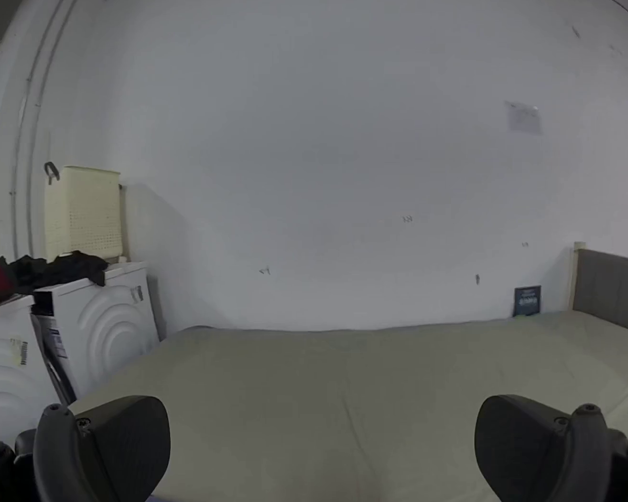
Of the bed located at x=360, y=394 and point x=454, y=186, the one nearer the lens is the bed located at x=360, y=394.
From the viewpoint of this photo, point x=236, y=155 is 1196 mm away.
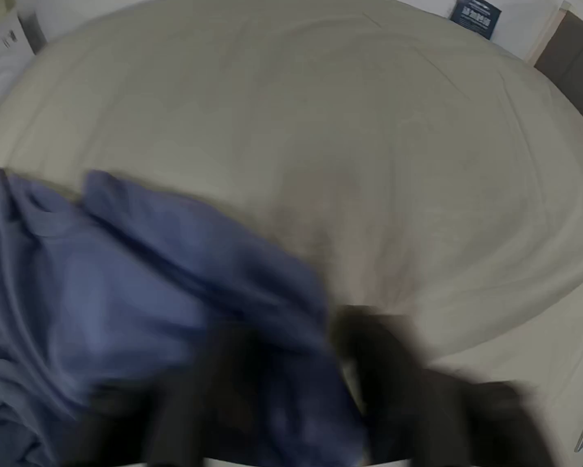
Of point x=511, y=157 and point x=112, y=245, the one nearer the lens is point x=112, y=245.
From the viewpoint of this photo, point x=501, y=175 is 141 mm away.
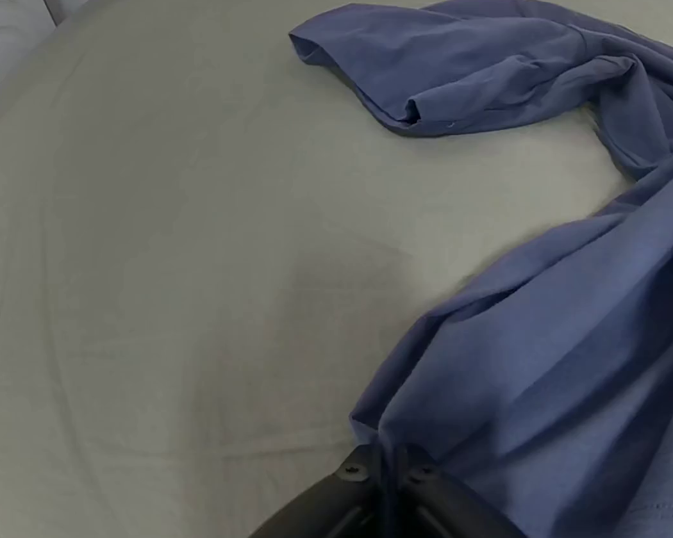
Of point x=199, y=273 and the shirt located at x=606, y=364, the one nearer the lens is the shirt located at x=606, y=364.
From the viewpoint of this photo, point x=504, y=444 is 110 mm away.
